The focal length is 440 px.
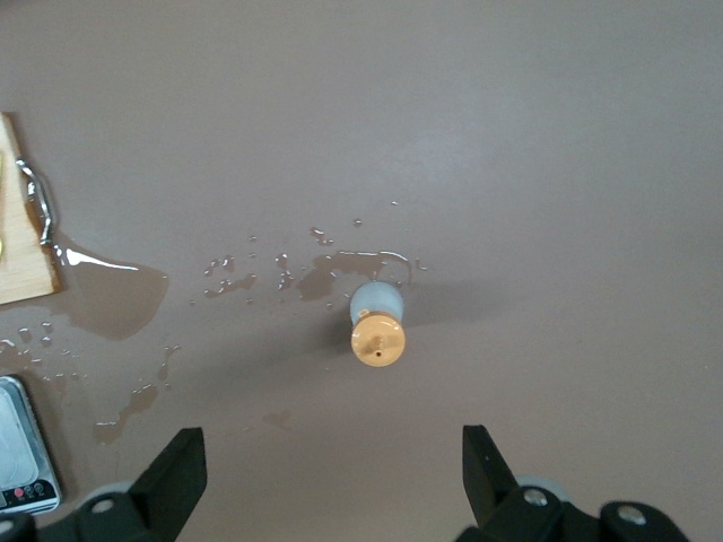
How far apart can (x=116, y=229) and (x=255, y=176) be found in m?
0.203

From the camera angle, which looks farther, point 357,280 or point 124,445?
point 124,445

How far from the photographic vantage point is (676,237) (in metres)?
0.569

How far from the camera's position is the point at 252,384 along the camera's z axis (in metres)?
0.609

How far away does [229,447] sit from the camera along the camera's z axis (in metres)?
0.623

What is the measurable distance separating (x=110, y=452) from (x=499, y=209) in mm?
646

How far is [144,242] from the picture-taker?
58.4cm

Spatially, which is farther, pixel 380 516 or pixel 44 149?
pixel 380 516

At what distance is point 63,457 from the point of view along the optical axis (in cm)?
62.9

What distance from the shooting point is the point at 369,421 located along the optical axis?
614mm

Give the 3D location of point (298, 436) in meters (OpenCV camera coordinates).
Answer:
(-0.093, 0.233, 0.619)

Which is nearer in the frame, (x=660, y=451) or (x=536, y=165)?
(x=536, y=165)

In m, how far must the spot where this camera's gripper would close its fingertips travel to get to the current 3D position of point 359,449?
0.495

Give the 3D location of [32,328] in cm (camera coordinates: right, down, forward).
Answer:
(-46.2, 7.7, 60.2)

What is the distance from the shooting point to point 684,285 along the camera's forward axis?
1.897 ft

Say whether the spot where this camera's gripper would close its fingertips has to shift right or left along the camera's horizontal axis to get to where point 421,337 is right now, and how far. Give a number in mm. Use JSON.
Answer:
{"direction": "right", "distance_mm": 89}

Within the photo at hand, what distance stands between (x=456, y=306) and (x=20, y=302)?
597 millimetres

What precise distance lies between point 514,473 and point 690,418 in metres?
0.256

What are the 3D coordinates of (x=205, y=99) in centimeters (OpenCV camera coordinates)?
(-20.4, -22.1, 55.6)

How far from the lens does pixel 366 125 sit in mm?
557

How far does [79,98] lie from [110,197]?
0.422 feet

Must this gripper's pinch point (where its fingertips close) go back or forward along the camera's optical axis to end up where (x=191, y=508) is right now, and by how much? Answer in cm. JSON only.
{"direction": "back", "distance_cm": 2.0}

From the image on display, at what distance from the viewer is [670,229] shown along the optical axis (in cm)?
56.8

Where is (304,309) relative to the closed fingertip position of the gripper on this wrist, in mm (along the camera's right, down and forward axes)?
(-70, -9, 429)

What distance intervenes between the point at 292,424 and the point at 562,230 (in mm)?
453
